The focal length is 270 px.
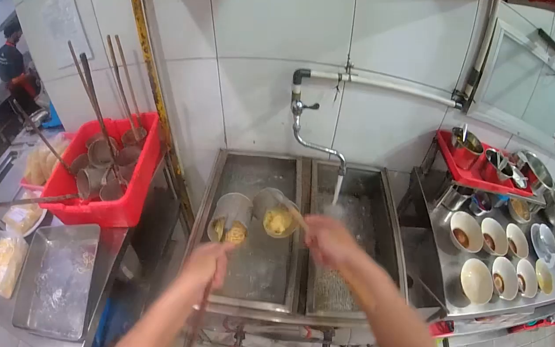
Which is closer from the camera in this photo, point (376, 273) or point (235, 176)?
point (376, 273)

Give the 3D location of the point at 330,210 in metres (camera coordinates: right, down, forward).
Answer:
(0.188, 0.127, 0.934)

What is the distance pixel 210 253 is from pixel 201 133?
2.165 ft

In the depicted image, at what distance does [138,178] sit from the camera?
0.70 m

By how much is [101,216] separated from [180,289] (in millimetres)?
434

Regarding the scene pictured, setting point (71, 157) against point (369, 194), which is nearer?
point (71, 157)

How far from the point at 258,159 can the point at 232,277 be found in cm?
45.3

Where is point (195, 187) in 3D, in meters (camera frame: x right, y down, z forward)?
(-0.364, 0.062, 1.171)

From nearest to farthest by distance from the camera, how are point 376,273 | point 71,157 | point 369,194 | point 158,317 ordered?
point 158,317, point 376,273, point 71,157, point 369,194

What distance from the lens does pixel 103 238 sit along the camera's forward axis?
0.63 metres

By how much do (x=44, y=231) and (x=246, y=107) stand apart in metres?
0.84

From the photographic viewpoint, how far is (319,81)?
797mm

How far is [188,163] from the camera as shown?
1.11m

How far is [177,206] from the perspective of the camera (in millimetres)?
1132

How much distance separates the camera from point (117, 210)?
25.72 inches

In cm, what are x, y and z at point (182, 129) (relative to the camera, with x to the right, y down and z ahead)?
(-35.9, -17.4, 98.7)

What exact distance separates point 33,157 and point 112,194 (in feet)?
1.56

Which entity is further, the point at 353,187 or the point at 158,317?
the point at 353,187

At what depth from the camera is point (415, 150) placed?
3.165 feet

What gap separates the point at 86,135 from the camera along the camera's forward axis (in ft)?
2.78

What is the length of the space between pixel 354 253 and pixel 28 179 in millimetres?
1170

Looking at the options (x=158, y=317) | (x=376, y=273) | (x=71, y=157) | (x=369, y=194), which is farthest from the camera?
(x=369, y=194)

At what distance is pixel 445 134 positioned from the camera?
2.773ft
